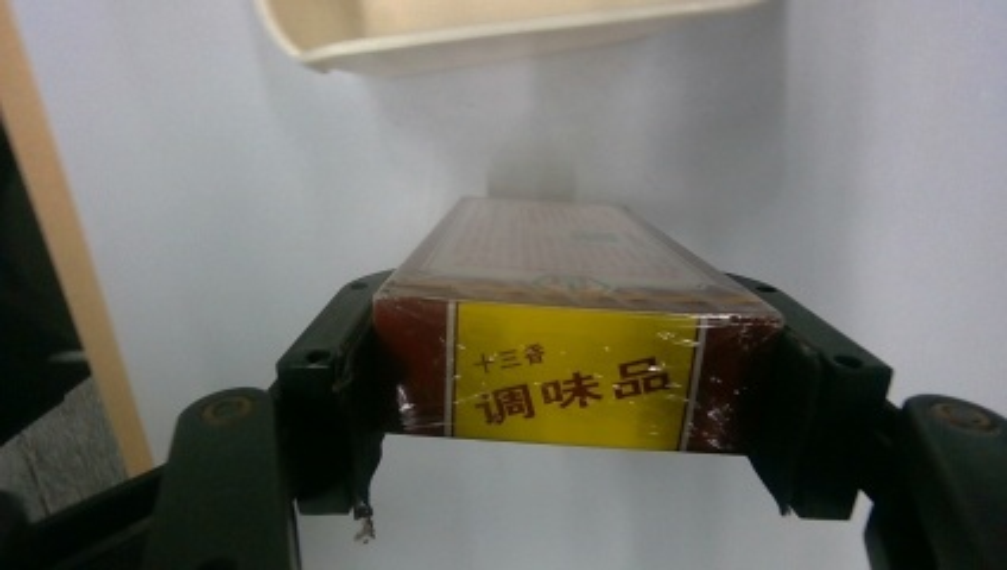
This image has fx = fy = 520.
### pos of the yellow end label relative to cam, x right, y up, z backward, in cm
0.9, -1.2, -6.9

